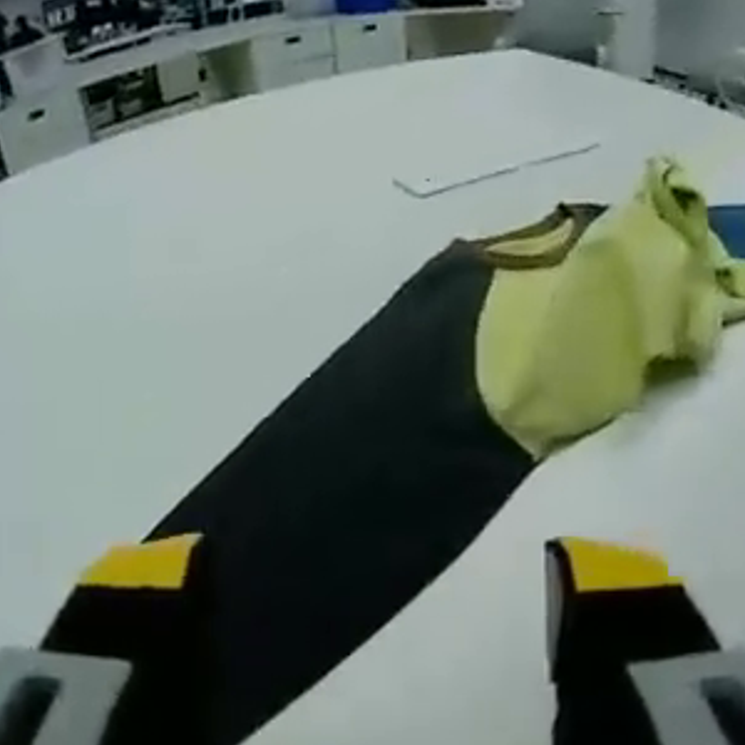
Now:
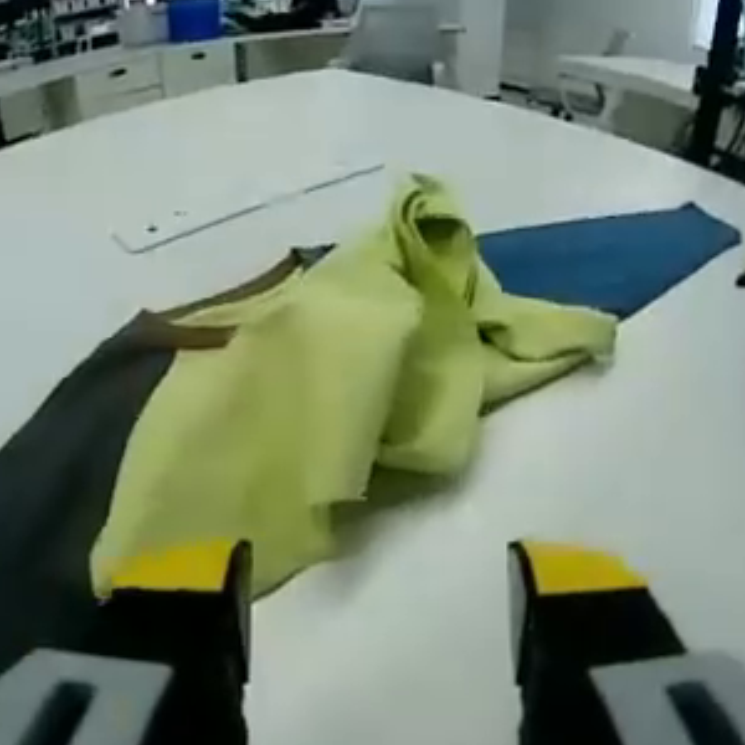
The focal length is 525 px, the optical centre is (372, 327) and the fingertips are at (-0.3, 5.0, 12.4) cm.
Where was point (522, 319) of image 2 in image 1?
[738, 268]
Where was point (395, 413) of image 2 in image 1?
[682, 316]
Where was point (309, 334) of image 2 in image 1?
[627, 258]
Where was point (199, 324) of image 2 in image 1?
[504, 252]
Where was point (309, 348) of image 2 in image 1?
[629, 268]
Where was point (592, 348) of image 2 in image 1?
out of view
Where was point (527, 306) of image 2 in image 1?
[736, 262]
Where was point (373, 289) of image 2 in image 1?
[658, 232]
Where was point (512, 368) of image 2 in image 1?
[731, 302]
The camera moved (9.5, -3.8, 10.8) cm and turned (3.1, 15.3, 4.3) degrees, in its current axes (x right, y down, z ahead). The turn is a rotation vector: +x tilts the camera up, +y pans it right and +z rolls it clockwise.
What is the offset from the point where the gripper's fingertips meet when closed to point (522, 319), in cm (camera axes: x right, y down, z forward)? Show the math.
In image 1: (738, 268)
Lens distortion: too large to triangulate
Estimated depth ≈ 29.3 cm
Right of the camera ≈ 8.6 cm
Down from the camera ≈ -0.5 cm
Offset = (right, down, depth) - fingertips = (8.6, -0.5, 29.3) - (-0.3, 5.0, 12.4) = (8.9, -5.5, 16.9) cm
Is that point where the fingertips would close? no
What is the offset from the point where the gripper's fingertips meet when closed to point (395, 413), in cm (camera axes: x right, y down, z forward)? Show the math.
In image 1: (682, 316)
Lens distortion: too large to triangulate
Estimated depth ≈ 22.6 cm
Right of the camera = (x - centre x) × depth / focal length = (395 - 372) × 22.6 / 525 = 1.0 cm
Down from the camera = (y - centre y) × depth / focal length = (413 - 327) × 22.6 / 525 = 3.7 cm
Offset = (right, down, depth) - fingertips = (1.0, 3.7, 22.6) - (-0.3, 5.0, 12.4) = (1.3, -1.3, 10.2) cm
Is that point where the fingertips would close? no
